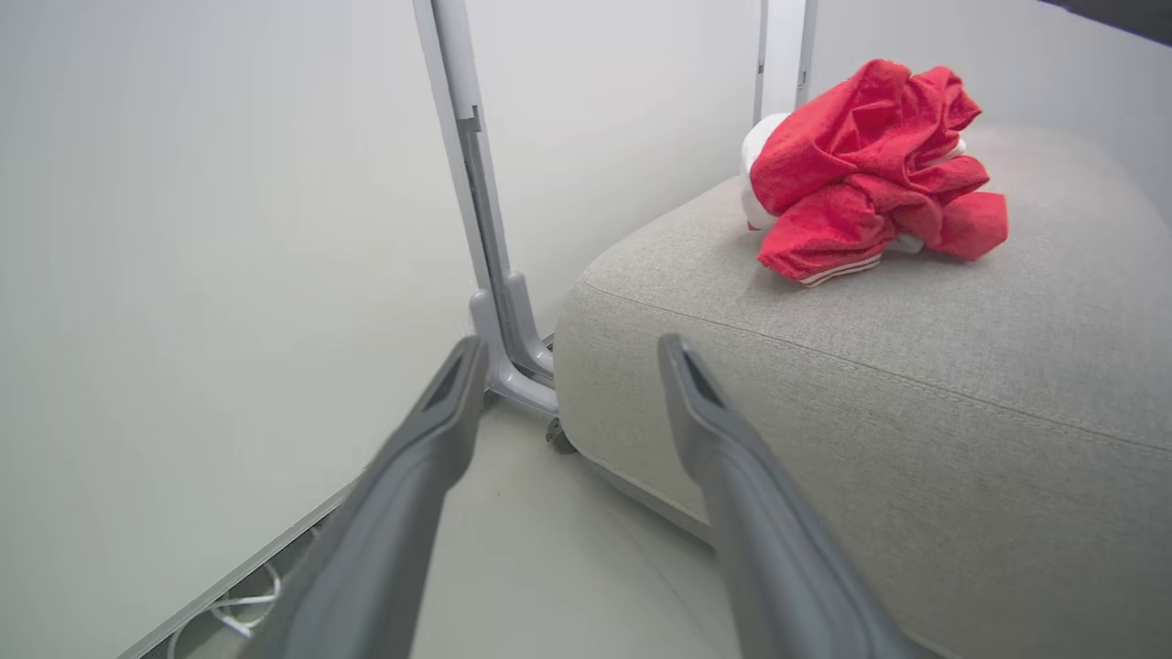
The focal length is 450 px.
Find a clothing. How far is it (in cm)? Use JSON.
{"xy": [871, 174], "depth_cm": 33.2}
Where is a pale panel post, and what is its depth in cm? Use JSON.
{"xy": [486, 230], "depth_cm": 69.2}
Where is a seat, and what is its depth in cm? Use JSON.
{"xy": [916, 365], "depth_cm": 29.8}
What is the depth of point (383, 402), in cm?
61.6
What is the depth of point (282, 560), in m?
0.58
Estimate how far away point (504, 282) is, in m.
0.74
